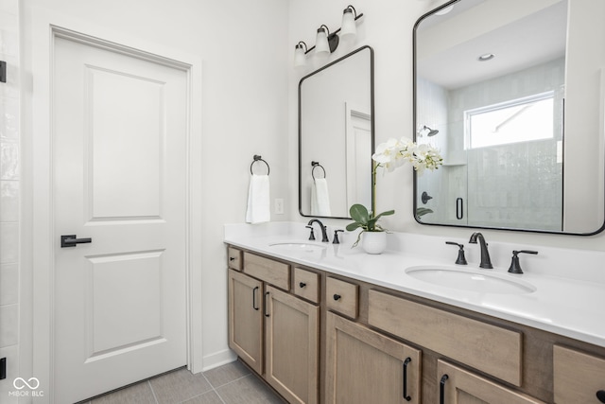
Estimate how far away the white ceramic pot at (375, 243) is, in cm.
148.9
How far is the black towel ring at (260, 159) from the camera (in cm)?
219.5
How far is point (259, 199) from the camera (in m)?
2.141
